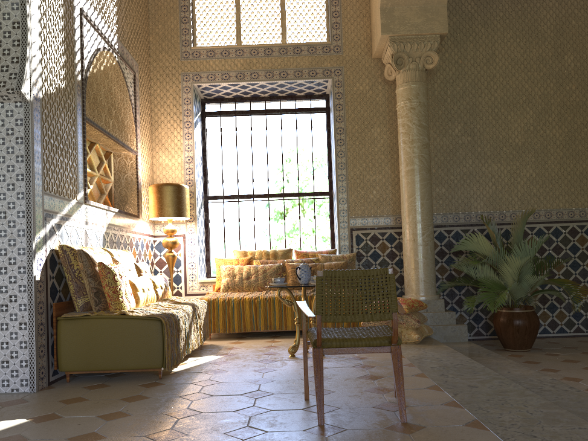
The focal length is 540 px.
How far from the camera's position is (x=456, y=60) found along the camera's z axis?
1096cm

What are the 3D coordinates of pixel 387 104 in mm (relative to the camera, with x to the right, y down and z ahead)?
(1881, -2330, 10893)

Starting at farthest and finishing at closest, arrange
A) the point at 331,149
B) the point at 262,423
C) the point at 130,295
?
the point at 331,149
the point at 130,295
the point at 262,423

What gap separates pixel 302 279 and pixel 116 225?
3.18m

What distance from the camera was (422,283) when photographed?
9.67 metres

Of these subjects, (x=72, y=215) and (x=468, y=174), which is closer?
(x=72, y=215)

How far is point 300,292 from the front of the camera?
31.3 feet

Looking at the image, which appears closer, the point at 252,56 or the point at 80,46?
the point at 80,46

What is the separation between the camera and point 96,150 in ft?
28.1

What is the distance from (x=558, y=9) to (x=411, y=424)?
1012 cm

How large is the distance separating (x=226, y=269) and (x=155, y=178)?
2.49 metres

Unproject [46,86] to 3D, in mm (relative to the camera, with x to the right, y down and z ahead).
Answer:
(-2868, -1556, 6290)

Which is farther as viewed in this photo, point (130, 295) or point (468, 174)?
point (468, 174)

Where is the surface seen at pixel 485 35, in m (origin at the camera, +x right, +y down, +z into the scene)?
(3.85, -3.72, 10.99)

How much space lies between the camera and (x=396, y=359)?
4285 mm

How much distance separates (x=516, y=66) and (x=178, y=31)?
6844 mm

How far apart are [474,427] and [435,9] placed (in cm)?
812

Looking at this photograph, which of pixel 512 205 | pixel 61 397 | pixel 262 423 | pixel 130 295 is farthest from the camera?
pixel 512 205

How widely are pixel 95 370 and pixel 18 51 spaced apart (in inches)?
140

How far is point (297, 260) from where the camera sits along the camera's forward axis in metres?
10.2

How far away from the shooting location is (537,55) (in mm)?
10961

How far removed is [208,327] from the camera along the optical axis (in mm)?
8745

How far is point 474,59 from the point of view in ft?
35.9
